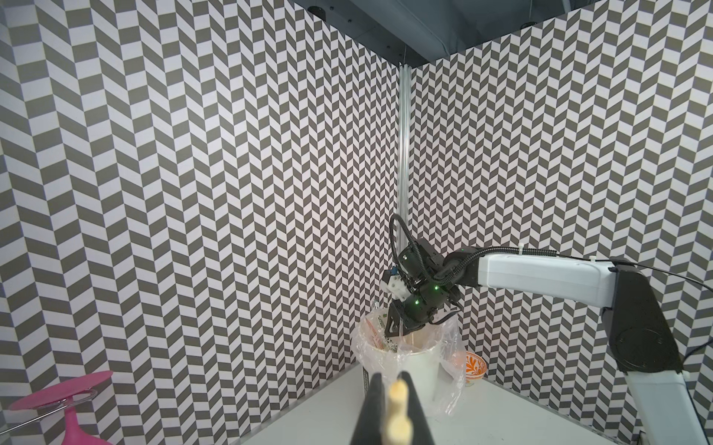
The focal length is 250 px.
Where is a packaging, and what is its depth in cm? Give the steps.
Pixel: (427, 353)
Edge pixels: (355, 355), (464, 369)
Size in the image = sqrt((464 - 355)^2 + (369 - 355)^2) = 110 px
True size ≈ 21.4 cm
Depth = focal length * true size / size in the image = 250 * 21.4 / 110 = 48.6 cm
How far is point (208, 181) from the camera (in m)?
0.476
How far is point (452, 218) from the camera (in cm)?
79.3
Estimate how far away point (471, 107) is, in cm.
71.1
